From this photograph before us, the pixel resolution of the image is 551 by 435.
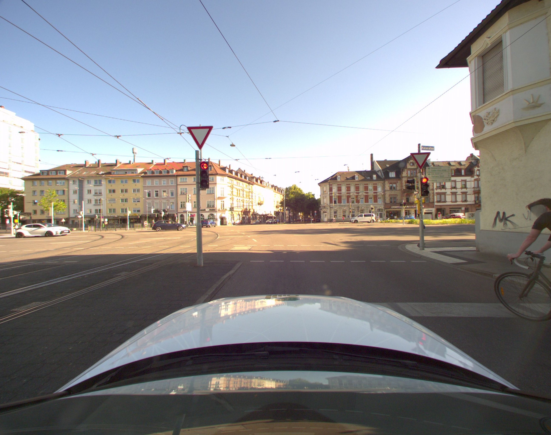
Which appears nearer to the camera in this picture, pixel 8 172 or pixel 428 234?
pixel 428 234

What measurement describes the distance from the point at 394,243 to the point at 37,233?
32609 mm

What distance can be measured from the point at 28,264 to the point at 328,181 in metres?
55.6

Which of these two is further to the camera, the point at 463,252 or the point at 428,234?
the point at 428,234

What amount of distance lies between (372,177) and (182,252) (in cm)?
5927

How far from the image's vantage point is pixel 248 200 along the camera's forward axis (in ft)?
240

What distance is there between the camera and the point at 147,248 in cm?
1052

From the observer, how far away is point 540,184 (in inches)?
228

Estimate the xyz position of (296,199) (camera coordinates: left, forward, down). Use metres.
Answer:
(-5.78, 68.81, -5.46)

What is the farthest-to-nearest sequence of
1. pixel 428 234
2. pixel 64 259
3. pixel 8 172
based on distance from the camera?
pixel 8 172
pixel 428 234
pixel 64 259

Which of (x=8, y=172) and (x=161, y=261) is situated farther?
(x=8, y=172)

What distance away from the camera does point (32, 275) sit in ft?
17.6

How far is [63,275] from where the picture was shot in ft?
17.8

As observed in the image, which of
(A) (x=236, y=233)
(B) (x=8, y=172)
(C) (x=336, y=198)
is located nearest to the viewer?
(A) (x=236, y=233)

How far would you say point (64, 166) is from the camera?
213 feet

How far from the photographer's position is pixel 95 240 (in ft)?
53.2

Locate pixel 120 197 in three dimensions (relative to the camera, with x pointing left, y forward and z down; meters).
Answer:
(45.06, 58.46, -5.28)

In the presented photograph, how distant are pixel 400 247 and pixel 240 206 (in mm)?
51622

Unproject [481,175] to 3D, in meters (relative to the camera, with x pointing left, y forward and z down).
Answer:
(-7.35, 7.50, -1.48)

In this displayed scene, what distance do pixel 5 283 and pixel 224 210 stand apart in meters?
54.1

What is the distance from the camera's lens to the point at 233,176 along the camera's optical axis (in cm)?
6244

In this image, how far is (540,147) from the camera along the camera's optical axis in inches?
227

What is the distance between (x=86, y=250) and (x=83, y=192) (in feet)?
220
